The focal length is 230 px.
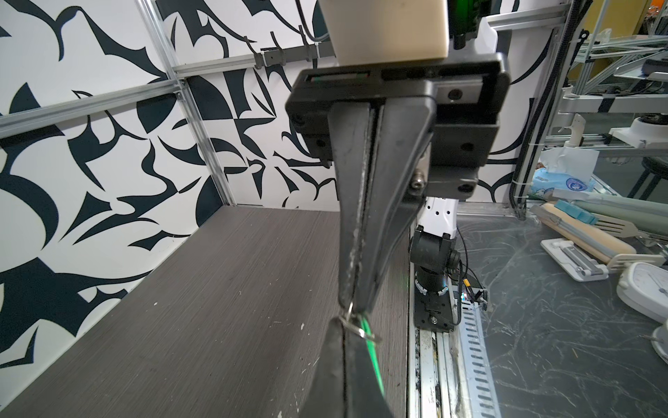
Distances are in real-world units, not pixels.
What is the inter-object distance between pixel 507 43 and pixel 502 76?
1.934ft

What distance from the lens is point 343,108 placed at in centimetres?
10.1

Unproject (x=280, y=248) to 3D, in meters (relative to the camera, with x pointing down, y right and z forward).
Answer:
(0.133, -0.181, 0.681)

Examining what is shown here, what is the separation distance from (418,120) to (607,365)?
537mm

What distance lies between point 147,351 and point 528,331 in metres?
0.739

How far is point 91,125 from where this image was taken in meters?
0.564

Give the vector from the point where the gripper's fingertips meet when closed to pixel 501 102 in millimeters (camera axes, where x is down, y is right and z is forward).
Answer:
(-90, 69, 7)

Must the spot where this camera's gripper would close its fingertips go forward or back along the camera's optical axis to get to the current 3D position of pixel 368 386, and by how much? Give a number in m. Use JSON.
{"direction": "back", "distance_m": 0.031}

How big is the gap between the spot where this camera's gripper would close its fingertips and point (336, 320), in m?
0.009

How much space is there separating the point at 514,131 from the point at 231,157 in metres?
0.903

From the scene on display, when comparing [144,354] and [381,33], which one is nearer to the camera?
[381,33]

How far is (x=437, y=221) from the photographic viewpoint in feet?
1.381

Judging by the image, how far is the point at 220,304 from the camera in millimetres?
550

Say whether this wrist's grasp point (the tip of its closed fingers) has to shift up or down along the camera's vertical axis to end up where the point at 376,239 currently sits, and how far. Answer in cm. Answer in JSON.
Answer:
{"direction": "up", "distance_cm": 3.7}

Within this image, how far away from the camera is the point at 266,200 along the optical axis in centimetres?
94.0

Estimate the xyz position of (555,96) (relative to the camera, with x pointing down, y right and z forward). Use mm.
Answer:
(-213, 469, 513)

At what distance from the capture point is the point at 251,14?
24.10 inches

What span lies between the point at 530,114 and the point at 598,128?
0.673 metres

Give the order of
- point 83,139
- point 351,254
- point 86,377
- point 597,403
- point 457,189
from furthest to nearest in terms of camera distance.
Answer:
point 83,139, point 86,377, point 597,403, point 457,189, point 351,254

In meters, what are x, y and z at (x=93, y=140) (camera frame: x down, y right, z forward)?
(-0.134, -0.609, 0.568)

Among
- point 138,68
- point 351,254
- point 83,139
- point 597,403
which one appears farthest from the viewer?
point 138,68

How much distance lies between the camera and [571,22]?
0.448 meters

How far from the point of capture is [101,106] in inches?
22.12

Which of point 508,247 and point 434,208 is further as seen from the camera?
point 508,247

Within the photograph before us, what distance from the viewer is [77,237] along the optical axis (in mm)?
546

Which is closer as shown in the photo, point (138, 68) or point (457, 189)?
point (457, 189)

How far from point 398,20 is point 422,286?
1.592 feet
